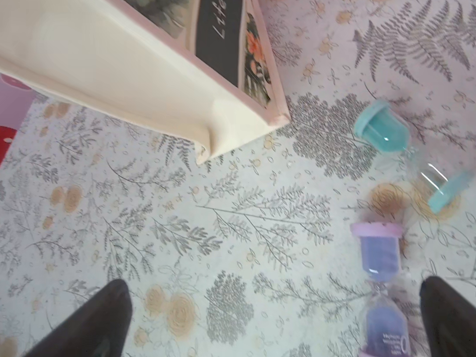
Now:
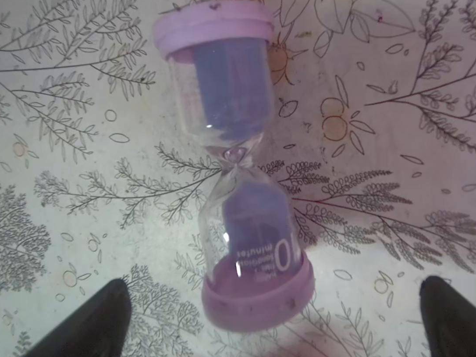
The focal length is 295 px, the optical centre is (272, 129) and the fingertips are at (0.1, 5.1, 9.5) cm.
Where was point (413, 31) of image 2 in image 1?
[470, 246]
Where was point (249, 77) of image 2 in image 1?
[391, 253]
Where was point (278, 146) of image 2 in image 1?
[397, 290]
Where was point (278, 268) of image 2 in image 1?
[402, 350]
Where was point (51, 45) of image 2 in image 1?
[281, 209]
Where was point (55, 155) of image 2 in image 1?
[269, 265]
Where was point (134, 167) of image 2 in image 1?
[313, 282]
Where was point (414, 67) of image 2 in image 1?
[472, 264]
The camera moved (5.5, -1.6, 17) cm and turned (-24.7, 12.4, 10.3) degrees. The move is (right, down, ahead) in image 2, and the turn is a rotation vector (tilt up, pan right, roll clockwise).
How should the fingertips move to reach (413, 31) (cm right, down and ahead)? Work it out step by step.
Same point in image 1: (470, 246)
Lens distortion: small, but non-square pixels can throw off triangulation
Estimated depth ≈ 11.7 cm
Right of the camera ≈ 5.6 cm
Down from the camera ≈ -3.6 cm
Offset = (right, down, depth) - fingertips = (5.6, -3.6, 11.7) - (0.1, 5.1, 9.5) = (5.5, -8.7, 2.2) cm
Between the fingers? no
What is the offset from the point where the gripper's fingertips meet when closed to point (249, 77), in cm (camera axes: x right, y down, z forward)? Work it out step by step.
Same point in image 1: (391, 253)
Lens distortion: small
With the camera's turn undone = (391, 253) rotated by (24.7, -12.4, -10.3) degrees = (323, 102)
Parallax in x = 323 - 249 = 74 px
Pixels from centre = 323 - 272 = 51 px
Depth = (focal length · move right - pixels from centre · move ahead) / parallax = (295 · 5.5 - 51 · 17) / 74 = (1622.5 - 867) / 74 = 755.5 / 74 = 10.2 cm
Right of the camera = (x - centre x) · depth / focal length = (249 - 272) · 10.2 / 295 = -0.8 cm
Down from the camera = (y - centre y) · depth / focal length = (77 - 129) · 10.2 / 295 = -1.8 cm
Offset = (right, down, depth) - fingertips = (-0.8, -1.8, 10.2) - (0.1, 5.1, 9.5) = (-0.9, -6.9, 0.7) cm
Between the fingers? no
